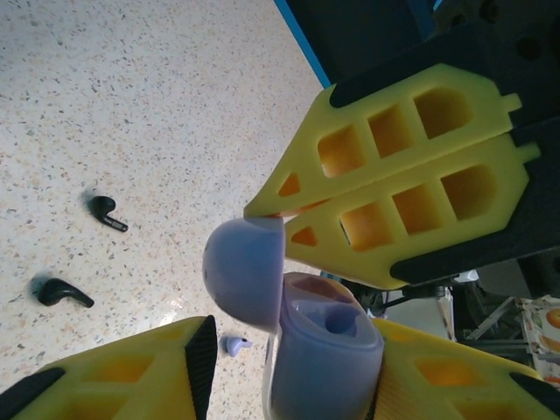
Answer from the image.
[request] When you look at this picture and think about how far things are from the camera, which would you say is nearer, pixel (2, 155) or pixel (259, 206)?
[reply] Pixel (259, 206).
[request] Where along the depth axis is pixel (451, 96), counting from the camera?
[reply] About 74 millimeters.
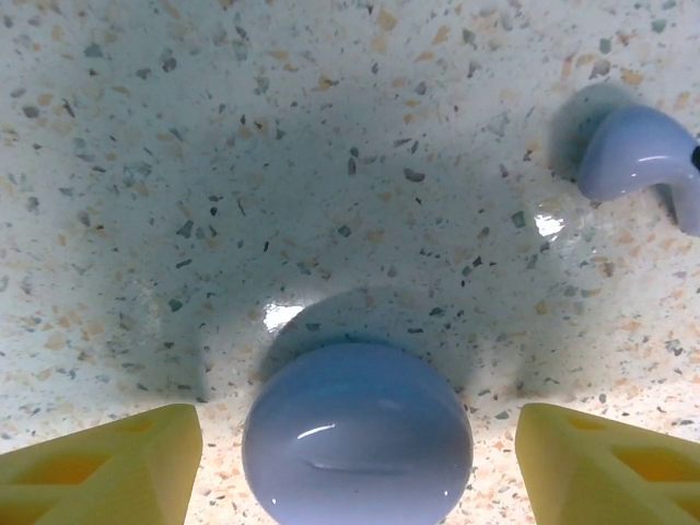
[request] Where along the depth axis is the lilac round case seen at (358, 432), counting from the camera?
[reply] About 84 millimeters.
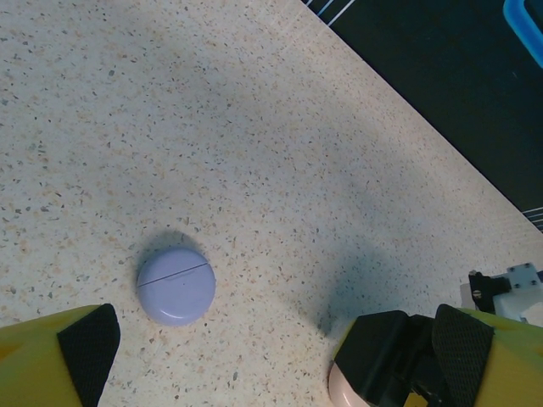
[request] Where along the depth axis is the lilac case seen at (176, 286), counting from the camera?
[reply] About 203 millimeters.
